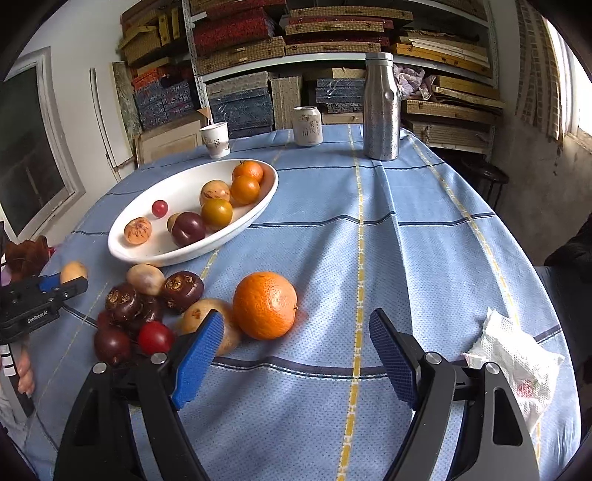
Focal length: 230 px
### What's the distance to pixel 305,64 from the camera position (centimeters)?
104.9 cm

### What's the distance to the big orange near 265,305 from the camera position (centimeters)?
13.6 cm

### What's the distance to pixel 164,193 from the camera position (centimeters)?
34.3 cm

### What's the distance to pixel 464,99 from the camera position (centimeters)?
80.0 cm

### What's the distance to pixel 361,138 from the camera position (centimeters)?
49.4 cm

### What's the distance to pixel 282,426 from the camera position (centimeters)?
10.8 cm

